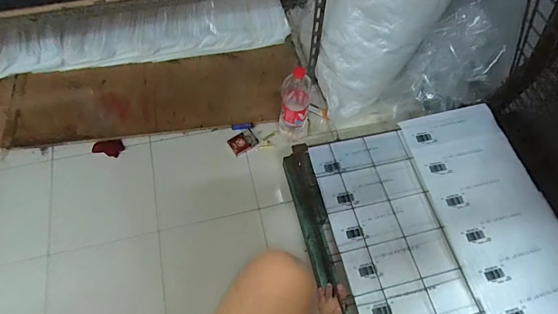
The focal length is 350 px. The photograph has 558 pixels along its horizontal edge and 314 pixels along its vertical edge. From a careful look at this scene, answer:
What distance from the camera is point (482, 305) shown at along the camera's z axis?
81.2cm

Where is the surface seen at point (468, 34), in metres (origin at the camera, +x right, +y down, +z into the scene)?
(0.607, -0.392, 1.107)

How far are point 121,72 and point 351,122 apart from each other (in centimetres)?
83.5

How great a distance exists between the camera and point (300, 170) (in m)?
0.978

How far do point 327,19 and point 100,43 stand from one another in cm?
79.6

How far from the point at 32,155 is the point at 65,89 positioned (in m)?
0.249

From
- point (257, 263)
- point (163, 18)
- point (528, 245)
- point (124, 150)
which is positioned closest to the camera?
point (257, 263)

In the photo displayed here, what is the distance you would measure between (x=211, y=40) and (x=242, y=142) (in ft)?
1.371

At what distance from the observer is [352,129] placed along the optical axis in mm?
1209

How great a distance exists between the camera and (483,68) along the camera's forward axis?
3.850ft

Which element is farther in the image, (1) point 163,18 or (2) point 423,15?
(1) point 163,18

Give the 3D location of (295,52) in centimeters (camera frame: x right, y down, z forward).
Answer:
(6.8, -41.6, 138.4)

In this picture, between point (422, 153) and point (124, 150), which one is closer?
point (422, 153)

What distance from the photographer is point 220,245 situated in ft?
3.333

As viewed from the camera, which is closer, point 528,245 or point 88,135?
point 528,245

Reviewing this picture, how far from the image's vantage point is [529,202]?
3.056 ft

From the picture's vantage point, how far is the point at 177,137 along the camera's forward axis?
3.819 ft

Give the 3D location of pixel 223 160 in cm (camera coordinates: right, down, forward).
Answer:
(-17.8, 1.0, 112.4)

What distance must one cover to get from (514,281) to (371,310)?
0.351 m

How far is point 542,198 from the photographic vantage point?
0.945 m

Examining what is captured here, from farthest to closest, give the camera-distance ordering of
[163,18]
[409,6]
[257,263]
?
[163,18] > [409,6] > [257,263]

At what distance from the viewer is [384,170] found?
0.968 m

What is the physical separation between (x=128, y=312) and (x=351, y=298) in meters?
0.554
